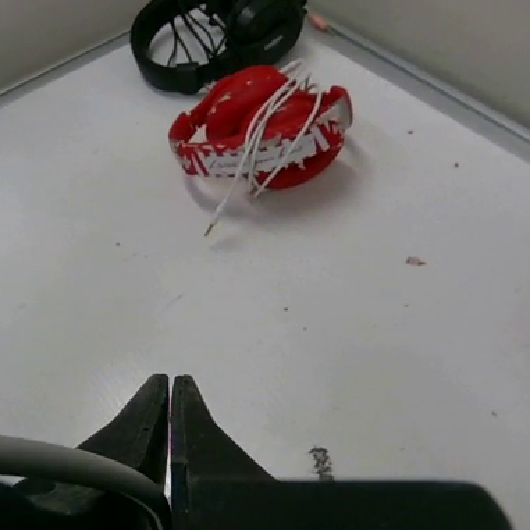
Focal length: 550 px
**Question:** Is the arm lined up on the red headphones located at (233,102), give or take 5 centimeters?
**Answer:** No

